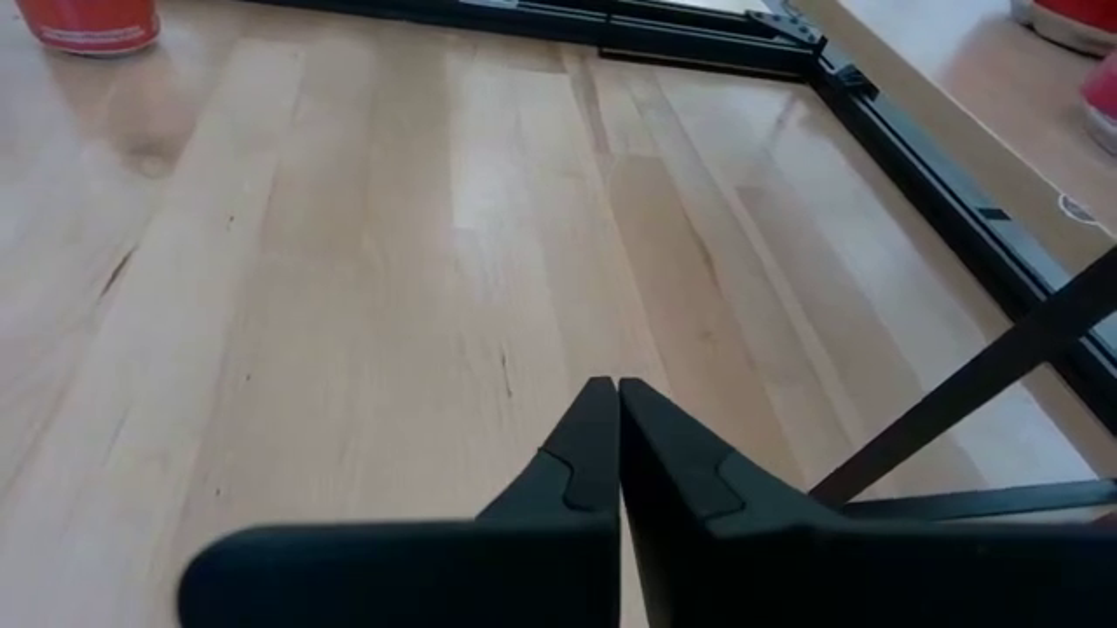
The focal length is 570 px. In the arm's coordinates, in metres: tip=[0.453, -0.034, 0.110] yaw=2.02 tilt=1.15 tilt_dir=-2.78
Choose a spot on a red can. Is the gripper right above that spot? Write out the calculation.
Red can: pixel (82, 27)
Spot straight below the gripper: (527, 604)
Gap right in the image ≈ -0.270 m
Gap up in the image ≈ 0.273 m
Image right, in the arm's axes = (cos(yaw), sin(yaw)) = (cos(2.02), sin(2.02)) = (-0.434, 0.901)
Image up, in the arm's axes = (-sin(yaw), cos(yaw)) = (-0.901, -0.434)
Move = gap right × image right + gap up × image up = -0.270 × (-0.434, 0.901) + 0.273 × (-0.901, -0.434) = (-0.129, -0.362) m
New position = tip + move = (0.453, -0.034) + (-0.129, -0.362) = (0.324, -0.396) m
Distance to move = √((-0.129)² + (-0.362)²) = 0.384 m
Lined up (within 0.02 m)? 0.384 ≥ 0.02, so no
